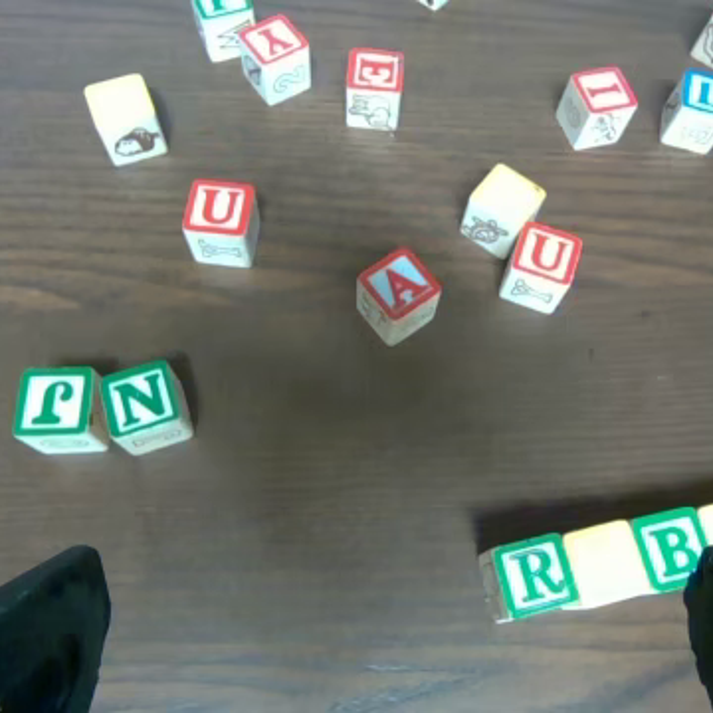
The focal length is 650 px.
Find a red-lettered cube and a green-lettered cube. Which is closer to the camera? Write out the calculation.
Red-lettered cube: at (377, 66), depth ≈ 35.1 cm
Green-lettered cube: at (143, 397), depth ≈ 27.2 cm
Comparison: 27.2 < 35.1
Closer: green-lettered cube
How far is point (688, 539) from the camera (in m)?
0.266
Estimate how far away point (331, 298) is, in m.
0.330
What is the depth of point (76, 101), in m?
0.365
